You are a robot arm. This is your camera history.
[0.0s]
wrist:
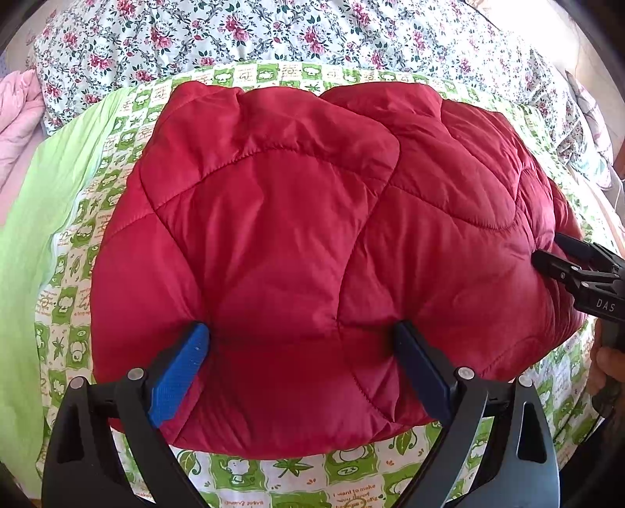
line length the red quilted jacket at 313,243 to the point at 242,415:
0.084 m
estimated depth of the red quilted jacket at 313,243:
0.102 m
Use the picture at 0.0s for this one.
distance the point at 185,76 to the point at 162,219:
0.392 m
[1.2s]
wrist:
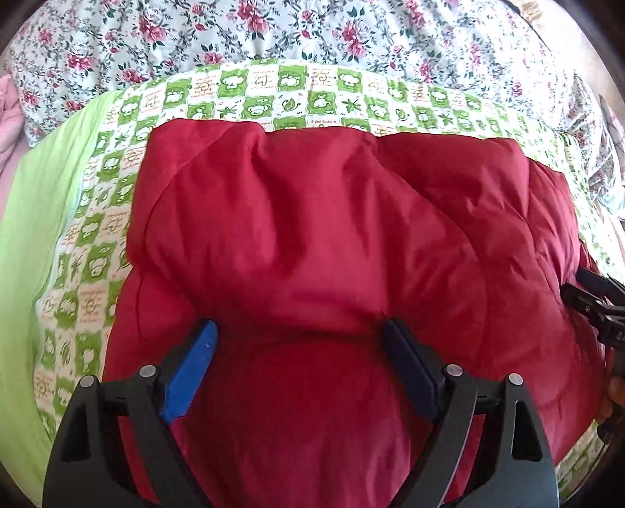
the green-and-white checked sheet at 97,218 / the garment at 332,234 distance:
0.275 m
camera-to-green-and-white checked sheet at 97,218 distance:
0.205 m
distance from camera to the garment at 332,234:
0.096 m
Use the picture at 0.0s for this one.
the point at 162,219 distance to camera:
0.117 m
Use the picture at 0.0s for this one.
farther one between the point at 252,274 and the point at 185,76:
the point at 185,76
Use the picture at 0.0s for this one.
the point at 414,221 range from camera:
0.107 m
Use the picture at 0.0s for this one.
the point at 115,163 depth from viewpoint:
0.274 m
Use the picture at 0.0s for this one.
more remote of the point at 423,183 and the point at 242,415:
the point at 423,183
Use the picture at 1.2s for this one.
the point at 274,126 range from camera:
0.254 m
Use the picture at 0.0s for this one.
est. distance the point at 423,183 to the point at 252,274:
0.105 m
